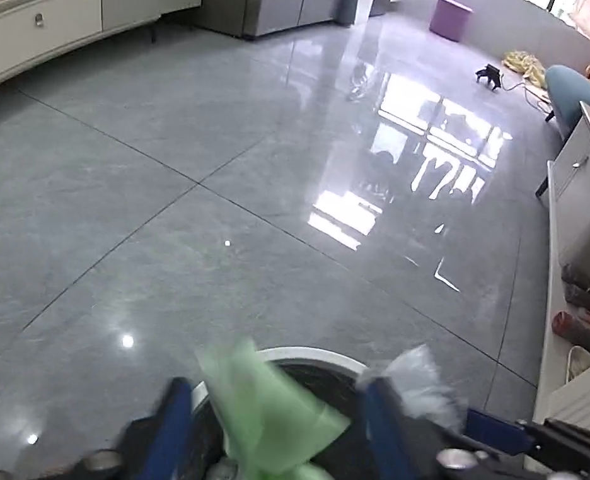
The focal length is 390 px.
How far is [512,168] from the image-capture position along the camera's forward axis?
1.366 metres

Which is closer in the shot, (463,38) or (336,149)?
(336,149)

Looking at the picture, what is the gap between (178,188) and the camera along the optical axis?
88.5cm

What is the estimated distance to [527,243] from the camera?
40.75 inches

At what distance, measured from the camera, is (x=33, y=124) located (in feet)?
3.262

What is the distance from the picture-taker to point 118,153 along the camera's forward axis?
3.095ft

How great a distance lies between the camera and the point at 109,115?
1.069m

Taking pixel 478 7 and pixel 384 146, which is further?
pixel 478 7

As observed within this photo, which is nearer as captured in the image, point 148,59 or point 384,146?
point 384,146

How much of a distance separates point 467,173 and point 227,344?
3.320ft

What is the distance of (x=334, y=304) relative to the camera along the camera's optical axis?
0.739 meters

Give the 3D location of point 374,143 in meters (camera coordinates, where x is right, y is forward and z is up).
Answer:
(0.254, 1.204, 0.313)

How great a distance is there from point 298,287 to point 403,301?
0.223m

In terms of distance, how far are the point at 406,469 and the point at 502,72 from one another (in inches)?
134.48

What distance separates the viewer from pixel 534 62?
2.766 m

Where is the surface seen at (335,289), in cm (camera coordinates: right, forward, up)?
(8.0, 76.4, -9.8)

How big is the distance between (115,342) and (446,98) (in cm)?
177.0

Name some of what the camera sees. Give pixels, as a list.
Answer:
- green wrapper (279, 465)
